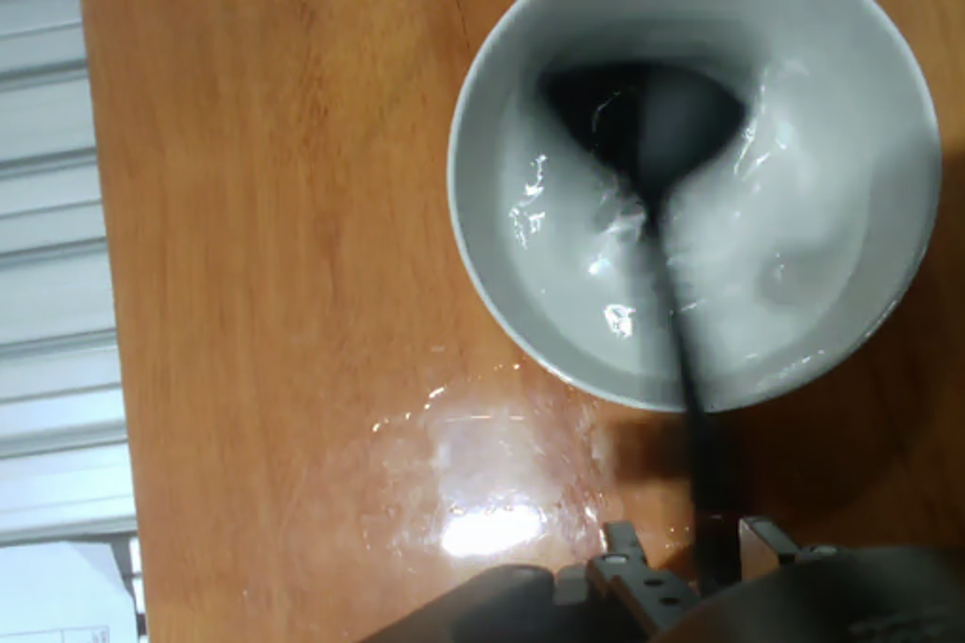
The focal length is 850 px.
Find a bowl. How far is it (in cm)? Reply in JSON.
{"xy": [801, 218], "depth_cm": 37.2}
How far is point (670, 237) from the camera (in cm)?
37.7
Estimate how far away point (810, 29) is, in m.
0.34
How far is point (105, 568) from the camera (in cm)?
40.3
